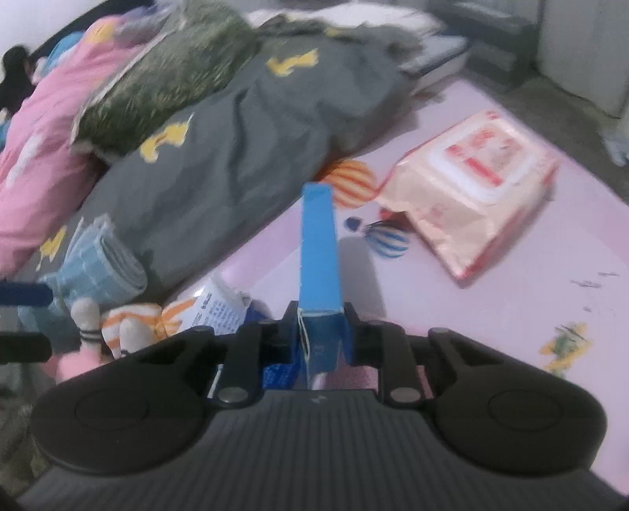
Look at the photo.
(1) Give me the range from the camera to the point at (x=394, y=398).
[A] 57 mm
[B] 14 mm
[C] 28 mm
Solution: A
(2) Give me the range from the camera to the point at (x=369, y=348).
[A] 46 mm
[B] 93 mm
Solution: B
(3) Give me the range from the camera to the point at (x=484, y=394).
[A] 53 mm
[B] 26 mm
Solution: A
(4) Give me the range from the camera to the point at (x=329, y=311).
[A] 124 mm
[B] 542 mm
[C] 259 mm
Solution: A
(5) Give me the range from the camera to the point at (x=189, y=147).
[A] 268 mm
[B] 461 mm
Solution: A
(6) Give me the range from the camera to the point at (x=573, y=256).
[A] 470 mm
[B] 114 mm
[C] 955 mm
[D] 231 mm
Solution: D
